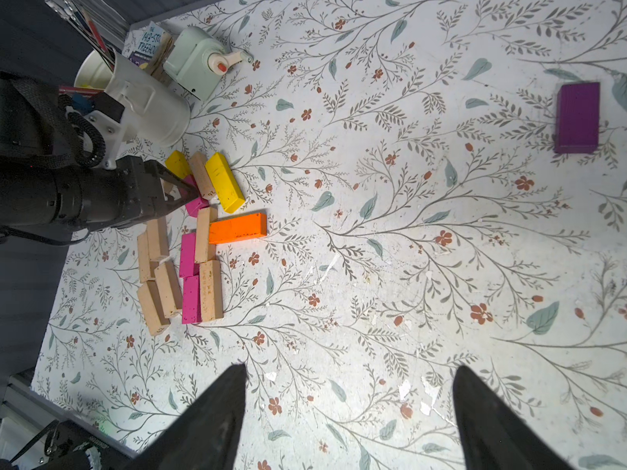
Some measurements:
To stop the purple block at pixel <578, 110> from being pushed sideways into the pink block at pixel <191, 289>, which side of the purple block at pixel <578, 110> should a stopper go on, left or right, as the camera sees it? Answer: left
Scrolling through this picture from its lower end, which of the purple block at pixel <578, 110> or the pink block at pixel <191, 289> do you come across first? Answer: the pink block
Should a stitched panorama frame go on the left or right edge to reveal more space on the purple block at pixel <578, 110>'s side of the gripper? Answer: right
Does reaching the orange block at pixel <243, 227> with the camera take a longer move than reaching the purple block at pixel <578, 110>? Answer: yes
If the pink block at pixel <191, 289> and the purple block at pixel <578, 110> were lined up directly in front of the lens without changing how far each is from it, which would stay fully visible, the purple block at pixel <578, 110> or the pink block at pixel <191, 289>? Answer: the purple block
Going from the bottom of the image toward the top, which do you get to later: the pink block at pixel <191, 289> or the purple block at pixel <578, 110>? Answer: the purple block
